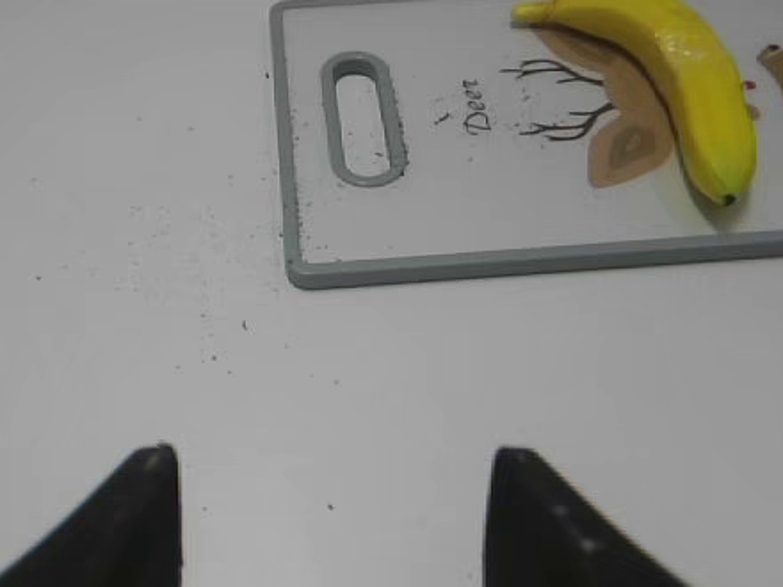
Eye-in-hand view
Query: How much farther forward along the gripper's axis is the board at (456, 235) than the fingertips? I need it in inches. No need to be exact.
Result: 12 inches
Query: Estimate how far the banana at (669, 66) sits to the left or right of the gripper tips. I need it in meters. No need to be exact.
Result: 0.18 meters to the right
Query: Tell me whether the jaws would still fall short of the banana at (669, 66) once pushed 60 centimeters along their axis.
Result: no
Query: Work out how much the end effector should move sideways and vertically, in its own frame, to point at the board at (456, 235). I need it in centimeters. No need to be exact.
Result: 6 centimeters to the right, 6 centimeters down
